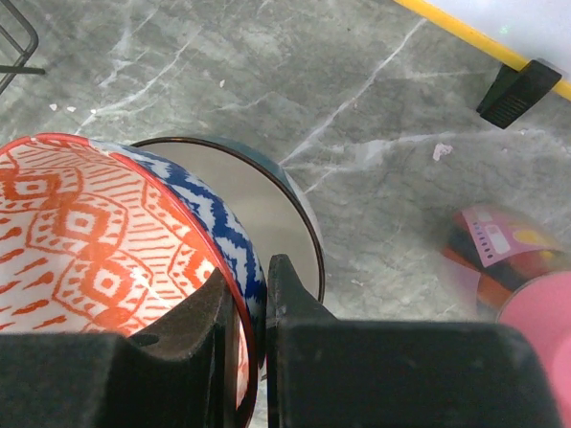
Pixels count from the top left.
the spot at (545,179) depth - 0.205 m
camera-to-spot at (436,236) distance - 0.219 m
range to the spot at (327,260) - 0.229 m
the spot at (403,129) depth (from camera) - 0.208 m
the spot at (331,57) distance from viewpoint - 0.203 m
